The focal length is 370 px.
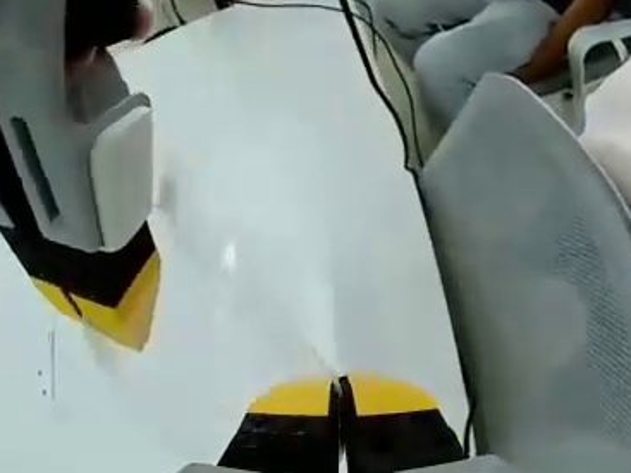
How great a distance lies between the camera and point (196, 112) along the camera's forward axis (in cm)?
52.1

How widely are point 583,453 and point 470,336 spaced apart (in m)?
0.168

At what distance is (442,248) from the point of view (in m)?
0.365

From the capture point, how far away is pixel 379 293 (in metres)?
0.356

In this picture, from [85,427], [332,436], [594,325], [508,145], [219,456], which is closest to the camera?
[332,436]

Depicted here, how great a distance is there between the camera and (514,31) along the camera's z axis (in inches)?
23.92

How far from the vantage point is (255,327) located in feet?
1.240

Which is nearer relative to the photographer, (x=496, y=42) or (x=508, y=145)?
(x=508, y=145)

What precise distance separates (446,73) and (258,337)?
0.611 metres

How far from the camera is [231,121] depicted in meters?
0.493

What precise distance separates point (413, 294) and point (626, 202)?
8.50 inches

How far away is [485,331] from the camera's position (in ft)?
1.015

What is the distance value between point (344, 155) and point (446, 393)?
28.4 centimetres

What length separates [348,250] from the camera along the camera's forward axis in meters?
0.380

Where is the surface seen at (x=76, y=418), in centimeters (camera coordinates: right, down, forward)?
(-34.6, 27.1, 39.5)

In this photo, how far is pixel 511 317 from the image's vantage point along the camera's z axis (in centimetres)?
27.8

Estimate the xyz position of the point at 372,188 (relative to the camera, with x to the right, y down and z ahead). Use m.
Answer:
(0.063, -0.053, 0.397)

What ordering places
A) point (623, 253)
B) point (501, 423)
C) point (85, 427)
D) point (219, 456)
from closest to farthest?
point (623, 253)
point (501, 423)
point (219, 456)
point (85, 427)

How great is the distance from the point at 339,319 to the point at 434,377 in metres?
0.110

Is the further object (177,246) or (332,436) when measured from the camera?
(177,246)

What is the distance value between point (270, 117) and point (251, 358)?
30.9cm

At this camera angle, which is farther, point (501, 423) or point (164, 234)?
point (164, 234)

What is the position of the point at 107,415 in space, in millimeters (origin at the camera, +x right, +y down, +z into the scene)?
(-277, 243, 385)
